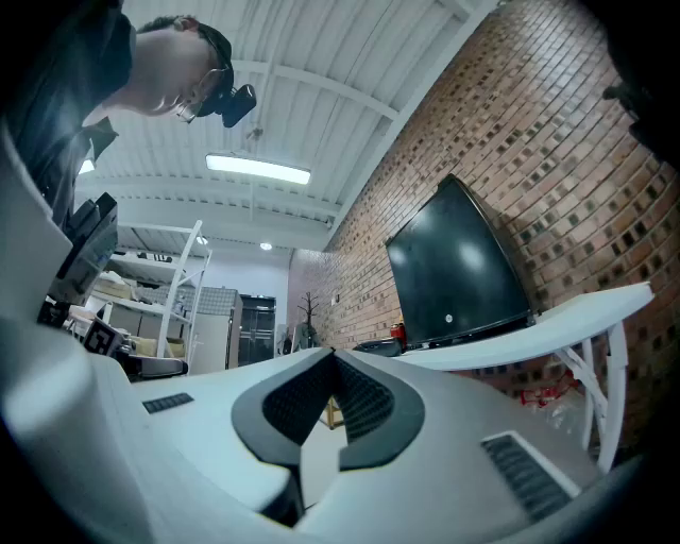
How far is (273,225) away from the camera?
7.957 feet

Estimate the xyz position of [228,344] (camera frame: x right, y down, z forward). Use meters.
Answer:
(-1.836, 1.238, 2.244)

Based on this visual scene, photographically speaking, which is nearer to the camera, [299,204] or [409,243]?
[409,243]

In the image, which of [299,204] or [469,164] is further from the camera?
[299,204]

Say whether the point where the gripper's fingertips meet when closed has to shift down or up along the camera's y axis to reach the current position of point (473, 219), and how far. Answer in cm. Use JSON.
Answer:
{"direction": "up", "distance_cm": 19.4}

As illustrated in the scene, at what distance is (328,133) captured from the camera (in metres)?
1.53

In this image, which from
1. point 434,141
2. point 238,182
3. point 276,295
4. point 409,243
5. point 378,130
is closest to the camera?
point 409,243

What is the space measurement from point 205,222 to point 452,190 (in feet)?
9.71

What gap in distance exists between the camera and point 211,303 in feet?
7.83

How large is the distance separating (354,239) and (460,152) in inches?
51.83

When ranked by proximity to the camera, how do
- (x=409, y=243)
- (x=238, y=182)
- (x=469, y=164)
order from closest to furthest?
(x=409, y=243) < (x=469, y=164) < (x=238, y=182)

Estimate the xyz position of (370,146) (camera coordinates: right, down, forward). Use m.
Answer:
(0.393, -1.560, 1.693)

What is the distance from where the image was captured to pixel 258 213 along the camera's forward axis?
238.2cm

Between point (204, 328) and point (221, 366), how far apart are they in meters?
0.69

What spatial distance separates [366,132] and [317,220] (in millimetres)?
1579

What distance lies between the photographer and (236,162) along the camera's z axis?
4.380 ft

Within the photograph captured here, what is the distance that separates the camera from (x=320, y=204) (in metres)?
2.35

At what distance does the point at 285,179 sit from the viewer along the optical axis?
1621mm

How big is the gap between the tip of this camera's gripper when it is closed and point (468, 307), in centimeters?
42.8

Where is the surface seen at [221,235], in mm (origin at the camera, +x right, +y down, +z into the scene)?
(-2047, -621, 2412)

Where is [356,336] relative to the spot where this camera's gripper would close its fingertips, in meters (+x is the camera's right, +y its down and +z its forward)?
(0.187, 0.615, 1.459)

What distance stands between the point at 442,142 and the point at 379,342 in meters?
1.28

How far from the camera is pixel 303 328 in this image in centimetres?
236.4

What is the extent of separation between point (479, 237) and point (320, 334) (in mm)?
2564

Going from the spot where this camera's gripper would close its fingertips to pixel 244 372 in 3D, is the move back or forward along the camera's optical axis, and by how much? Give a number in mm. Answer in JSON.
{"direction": "back", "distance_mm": 36}

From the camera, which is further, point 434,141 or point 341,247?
point 341,247

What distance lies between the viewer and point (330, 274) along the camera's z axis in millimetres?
2396
